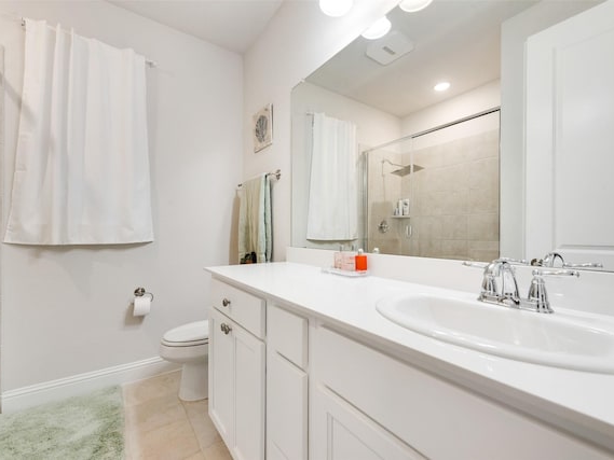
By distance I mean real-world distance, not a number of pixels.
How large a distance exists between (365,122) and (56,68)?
1.75 meters

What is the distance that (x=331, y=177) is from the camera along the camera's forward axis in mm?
1470

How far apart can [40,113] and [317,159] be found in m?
1.56

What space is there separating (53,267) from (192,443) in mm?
1255

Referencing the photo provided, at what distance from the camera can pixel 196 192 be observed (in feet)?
6.69

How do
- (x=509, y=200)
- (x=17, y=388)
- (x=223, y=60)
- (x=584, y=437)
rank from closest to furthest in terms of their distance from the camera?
(x=584, y=437)
(x=509, y=200)
(x=17, y=388)
(x=223, y=60)

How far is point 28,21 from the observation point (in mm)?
1440

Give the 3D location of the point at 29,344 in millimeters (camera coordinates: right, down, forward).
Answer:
(-1553, 639, 1476)

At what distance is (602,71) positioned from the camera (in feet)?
2.21

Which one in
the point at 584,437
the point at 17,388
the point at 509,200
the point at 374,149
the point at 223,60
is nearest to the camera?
the point at 584,437

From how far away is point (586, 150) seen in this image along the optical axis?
27.2 inches

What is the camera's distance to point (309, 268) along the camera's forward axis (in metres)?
1.43

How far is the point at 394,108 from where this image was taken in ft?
3.74

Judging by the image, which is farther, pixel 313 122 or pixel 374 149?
pixel 313 122

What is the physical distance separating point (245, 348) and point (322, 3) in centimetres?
158

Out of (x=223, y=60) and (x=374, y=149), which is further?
(x=223, y=60)

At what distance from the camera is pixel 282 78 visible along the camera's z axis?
1791 mm

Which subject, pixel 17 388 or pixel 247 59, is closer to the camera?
pixel 17 388

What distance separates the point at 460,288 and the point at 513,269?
0.68ft

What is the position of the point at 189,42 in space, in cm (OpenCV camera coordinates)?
(-88, -139, 200)

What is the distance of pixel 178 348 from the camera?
4.86 ft

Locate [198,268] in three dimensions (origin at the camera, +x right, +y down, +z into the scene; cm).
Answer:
(-83, 29, 204)

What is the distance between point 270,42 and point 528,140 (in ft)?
5.85
